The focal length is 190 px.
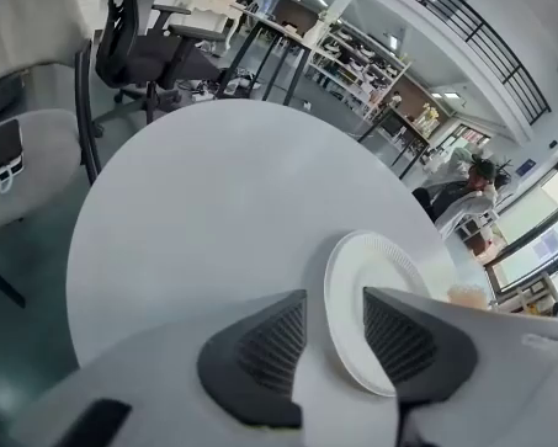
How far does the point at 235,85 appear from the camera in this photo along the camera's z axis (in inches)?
55.41

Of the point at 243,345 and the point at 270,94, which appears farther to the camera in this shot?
the point at 270,94

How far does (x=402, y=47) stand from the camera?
8.291ft

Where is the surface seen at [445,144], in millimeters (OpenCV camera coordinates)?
(4116, -1954, 3213)

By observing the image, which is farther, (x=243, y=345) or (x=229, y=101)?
(x=229, y=101)

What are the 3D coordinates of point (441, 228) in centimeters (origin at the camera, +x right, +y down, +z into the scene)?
(115.4, 7.0, 102.2)

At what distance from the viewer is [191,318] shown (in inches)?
4.15

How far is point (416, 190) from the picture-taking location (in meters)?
1.183

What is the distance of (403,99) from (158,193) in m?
5.533

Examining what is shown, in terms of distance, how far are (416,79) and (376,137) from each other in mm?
2813

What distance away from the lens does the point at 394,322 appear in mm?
66

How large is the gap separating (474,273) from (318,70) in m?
4.646

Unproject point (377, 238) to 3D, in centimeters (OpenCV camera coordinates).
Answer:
(9.9, 1.7, 17.3)

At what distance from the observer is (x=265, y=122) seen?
0.230 m

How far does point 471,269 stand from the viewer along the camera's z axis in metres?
1.671

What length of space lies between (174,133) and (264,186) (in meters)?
0.097

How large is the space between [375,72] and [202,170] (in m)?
4.215

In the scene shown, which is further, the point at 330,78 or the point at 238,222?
the point at 330,78

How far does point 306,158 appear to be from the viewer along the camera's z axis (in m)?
0.230

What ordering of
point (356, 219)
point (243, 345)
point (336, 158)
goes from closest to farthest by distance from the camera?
point (243, 345) → point (356, 219) → point (336, 158)

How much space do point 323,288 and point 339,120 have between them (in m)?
2.949

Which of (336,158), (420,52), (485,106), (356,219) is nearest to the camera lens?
(356,219)

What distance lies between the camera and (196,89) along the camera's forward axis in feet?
4.090
